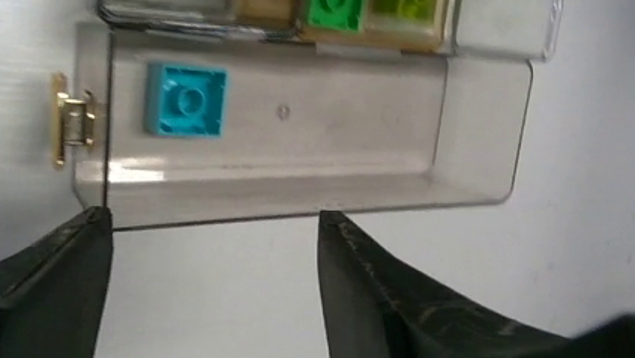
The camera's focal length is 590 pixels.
Find the true width of the cyan brick. (Unit: centimetres)
about 3.6 cm
Give the 3D distance separating the cyan brick @ (186, 100) and the brass latch @ (72, 121). (Unit: centimetres)
about 6.2 cm
What depth would a depth sensor at the camera report for the cyan brick (centimetres)?
about 27.9 cm
Quick one: depth of the brass latch (centimetres)?
about 23.6 cm
